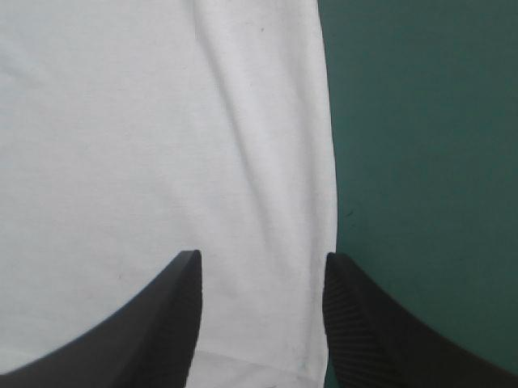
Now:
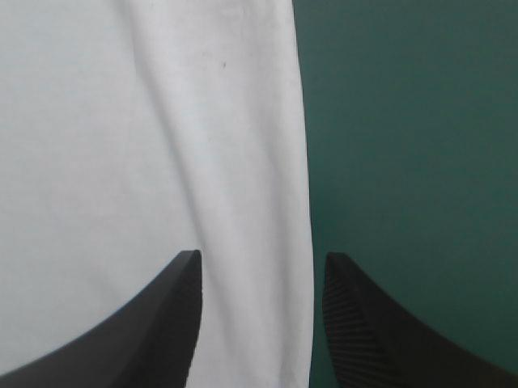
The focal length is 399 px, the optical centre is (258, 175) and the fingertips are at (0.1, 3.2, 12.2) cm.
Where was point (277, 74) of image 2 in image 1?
[303, 31]
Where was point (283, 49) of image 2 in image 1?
[307, 11]
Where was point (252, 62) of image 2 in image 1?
[283, 25]
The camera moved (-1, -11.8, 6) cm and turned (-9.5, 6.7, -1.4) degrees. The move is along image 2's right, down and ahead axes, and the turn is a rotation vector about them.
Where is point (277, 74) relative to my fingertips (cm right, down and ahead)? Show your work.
Match in image 1: (303, 31)
Lens distortion: small
Corrected for the turn = (303, 31) rotated by (9.5, -6.7, 1.4) degrees = (262, -47)
Disparity in y = -47 - 74 = -121 px
Pixels from centre = -47 - 175 = -222 px
Depth = (focal length * move down - pixels from centre * move ahead) / disparity = (399 * (-11.8) - (-222) * 6) / (-121) = (-4708.2 - (-1332)) / (-121) = -3376.2 / (-121) = 27.9 cm
Right of the camera = (x - centre x) * depth / focal length = (277 - 258) * 27.9 / 399 = 1.3 cm
Down from the camera = (y - centre y) * depth / focal length = (74 - 175) * 27.9 / 399 = -7.1 cm
From the fingertips = (right, down, depth) - fingertips = (1.3, -7.1, 27.9) - (0.1, 3.2, 12.2) = (1.2, -10.3, 15.7) cm
Is that point where the fingertips would close? no
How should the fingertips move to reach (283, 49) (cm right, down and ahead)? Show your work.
Match in image 1: (307, 11)
Lens distortion: small
Corrected for the turn = (307, 11) rotated by (9.5, -6.7, 1.4) degrees = (267, -70)
Disparity in y = -70 - 49 = -119 px
Pixels from centre = -70 - 175 = -245 px
Depth = (focal length * move down - pixels from centre * move ahead) / disparity = (399 * (-11.8) - (-245) * 6) / (-119) = (-4708.2 - (-1470)) / (-119) = -3238.2 / (-119) = 27.2 cm
Right of the camera = (x - centre x) * depth / focal length = (283 - 258) * 27.2 / 399 = 1.7 cm
Down from the camera = (y - centre y) * depth / focal length = (49 - 175) * 27.2 / 399 = -8.6 cm
From the fingertips = (right, down, depth) - fingertips = (1.7, -8.6, 27.2) - (0.1, 3.2, 12.2) = (1.6, -11.8, 15.0) cm
Is that point where the fingertips would close? no
